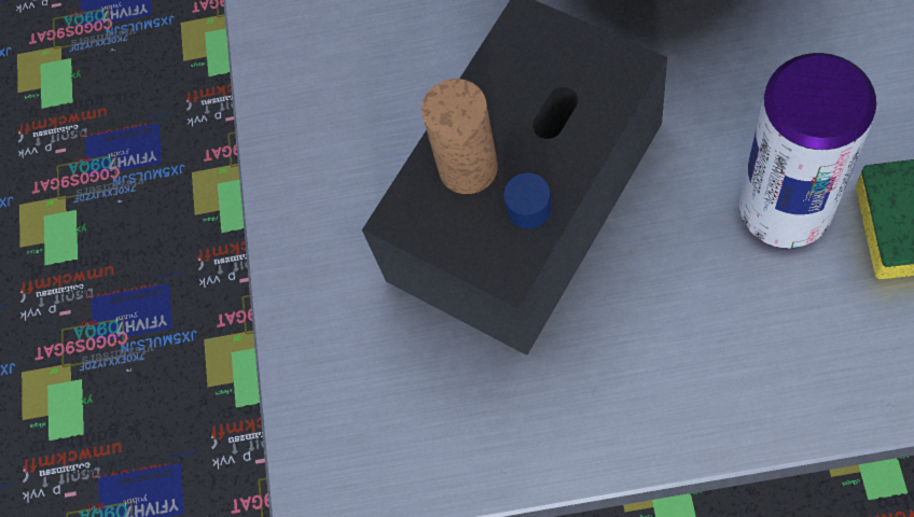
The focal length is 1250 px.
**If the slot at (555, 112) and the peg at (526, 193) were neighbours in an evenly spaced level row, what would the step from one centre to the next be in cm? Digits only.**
5.8

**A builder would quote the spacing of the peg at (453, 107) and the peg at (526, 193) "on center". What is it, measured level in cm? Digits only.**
4.1

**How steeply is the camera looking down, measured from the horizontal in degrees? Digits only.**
67

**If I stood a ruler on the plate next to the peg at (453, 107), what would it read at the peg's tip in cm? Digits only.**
6.7

